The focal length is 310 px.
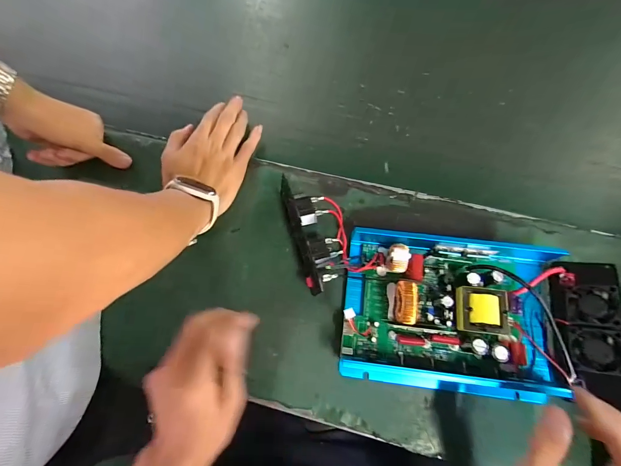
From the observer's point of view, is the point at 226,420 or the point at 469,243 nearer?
the point at 226,420

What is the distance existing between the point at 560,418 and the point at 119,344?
424mm

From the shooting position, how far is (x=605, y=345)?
0.288 m

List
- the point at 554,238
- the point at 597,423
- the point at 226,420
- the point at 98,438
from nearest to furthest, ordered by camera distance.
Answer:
the point at 597,423 → the point at 226,420 → the point at 98,438 → the point at 554,238

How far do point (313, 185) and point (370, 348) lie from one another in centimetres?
21.0

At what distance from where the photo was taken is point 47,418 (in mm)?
295

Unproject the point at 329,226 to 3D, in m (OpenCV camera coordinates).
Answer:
(0.025, -0.009, 0.387)

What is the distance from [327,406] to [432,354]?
0.124m

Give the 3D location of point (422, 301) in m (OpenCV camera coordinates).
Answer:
(0.125, 0.077, 0.340)

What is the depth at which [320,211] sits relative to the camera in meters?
0.384

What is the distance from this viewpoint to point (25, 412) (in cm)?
27.7

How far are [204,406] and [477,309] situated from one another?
269 millimetres

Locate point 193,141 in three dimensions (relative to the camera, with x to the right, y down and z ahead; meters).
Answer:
(-0.144, -0.113, 0.378)

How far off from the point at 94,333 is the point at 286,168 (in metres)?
0.300

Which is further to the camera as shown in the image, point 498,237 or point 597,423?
point 498,237

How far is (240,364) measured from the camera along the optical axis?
0.277 m

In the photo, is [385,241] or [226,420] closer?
[226,420]

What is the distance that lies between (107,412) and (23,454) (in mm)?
73

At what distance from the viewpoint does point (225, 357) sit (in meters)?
0.271

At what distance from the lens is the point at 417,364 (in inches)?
12.46

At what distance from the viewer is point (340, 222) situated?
382 mm

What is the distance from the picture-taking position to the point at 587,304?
1.007 ft

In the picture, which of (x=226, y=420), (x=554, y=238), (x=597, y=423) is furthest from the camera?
(x=554, y=238)
